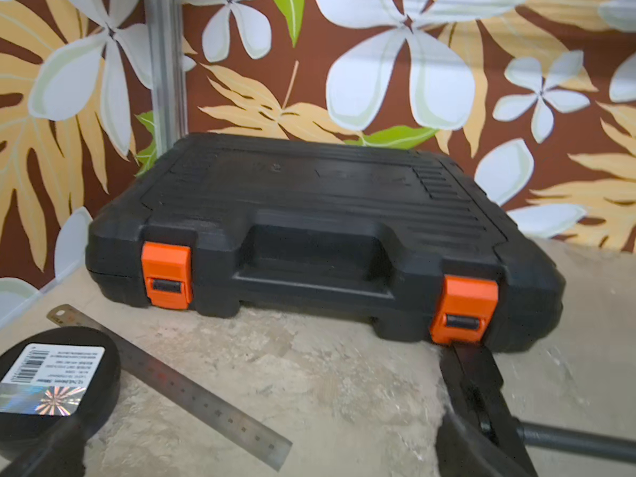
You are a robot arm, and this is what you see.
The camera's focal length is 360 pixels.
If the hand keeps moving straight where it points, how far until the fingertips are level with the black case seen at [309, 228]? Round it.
8 in.
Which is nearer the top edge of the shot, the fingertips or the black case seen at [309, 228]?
The black case seen at [309, 228].
